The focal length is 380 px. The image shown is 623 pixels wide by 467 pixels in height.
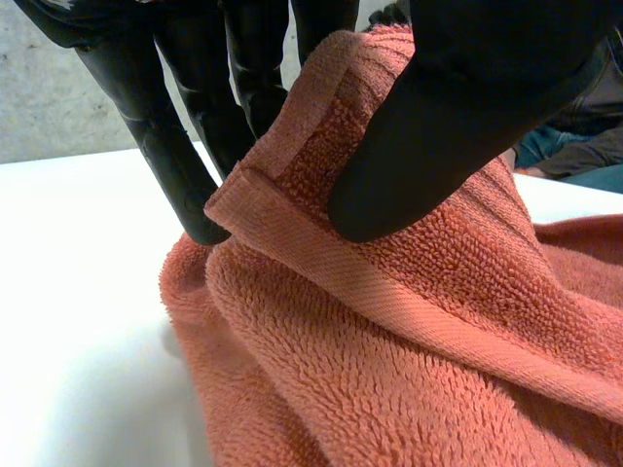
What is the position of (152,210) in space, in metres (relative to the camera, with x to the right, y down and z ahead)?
(-0.170, -0.028, 0.405)

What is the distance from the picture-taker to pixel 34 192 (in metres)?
0.450

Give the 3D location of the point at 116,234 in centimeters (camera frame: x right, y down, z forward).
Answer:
(-17.9, -0.2, 34.7)

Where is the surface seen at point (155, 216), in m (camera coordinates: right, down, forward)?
(-0.161, -0.021, 0.392)

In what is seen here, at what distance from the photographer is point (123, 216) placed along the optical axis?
0.385m

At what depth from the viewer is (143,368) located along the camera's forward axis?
0.210 metres

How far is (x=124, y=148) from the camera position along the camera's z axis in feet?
2.302

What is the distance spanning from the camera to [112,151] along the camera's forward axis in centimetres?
68.8

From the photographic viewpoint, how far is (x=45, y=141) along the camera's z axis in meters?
0.621

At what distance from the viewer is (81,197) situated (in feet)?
1.412

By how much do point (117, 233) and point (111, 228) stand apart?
13mm

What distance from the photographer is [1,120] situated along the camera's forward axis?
22.69 inches

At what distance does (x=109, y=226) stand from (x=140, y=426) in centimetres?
23.8

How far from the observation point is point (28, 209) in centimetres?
39.2
